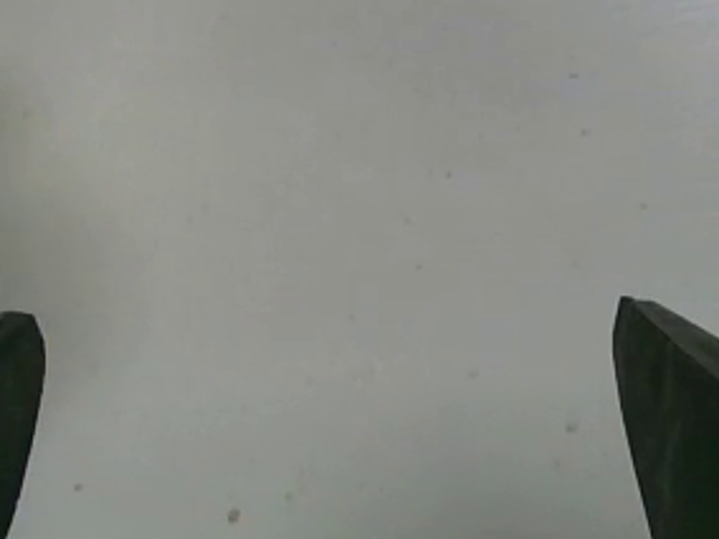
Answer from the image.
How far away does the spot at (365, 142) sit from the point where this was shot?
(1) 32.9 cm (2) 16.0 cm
(1) 32.9 cm
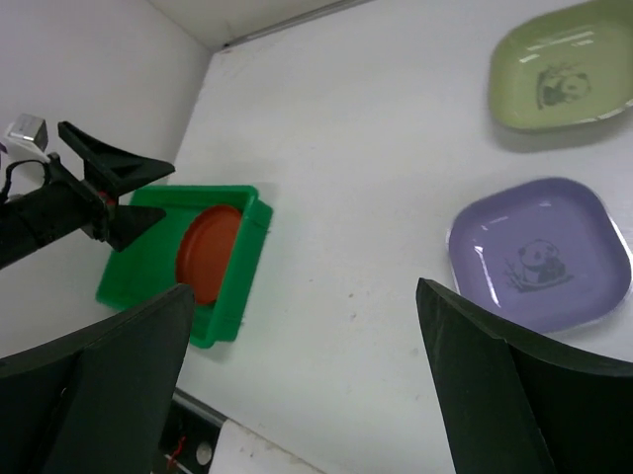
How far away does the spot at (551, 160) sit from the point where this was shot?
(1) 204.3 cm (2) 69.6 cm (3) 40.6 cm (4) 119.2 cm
(3) 40.6 cm
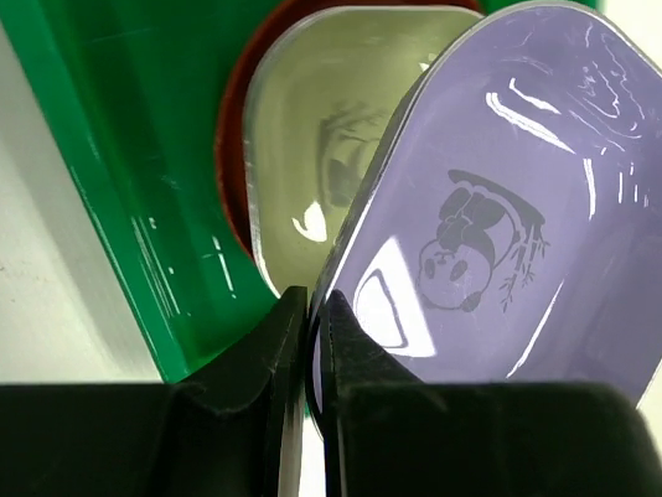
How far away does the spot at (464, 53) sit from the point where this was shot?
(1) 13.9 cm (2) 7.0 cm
(1) 13.9 cm
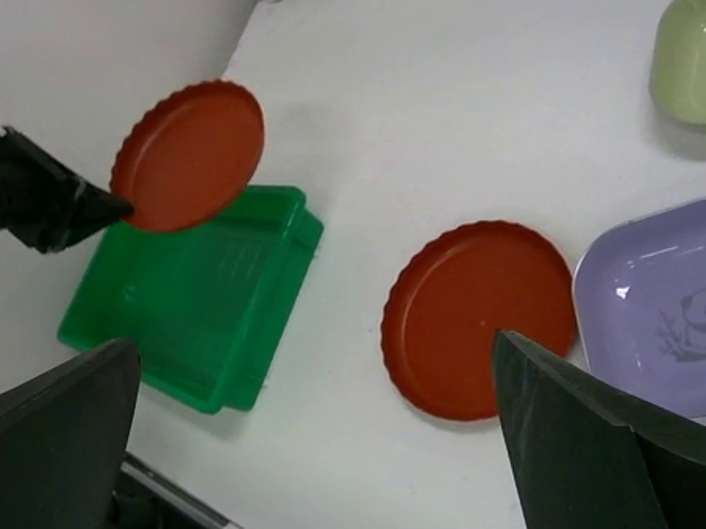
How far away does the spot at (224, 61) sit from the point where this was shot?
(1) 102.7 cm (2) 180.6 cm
(1) 102.7 cm
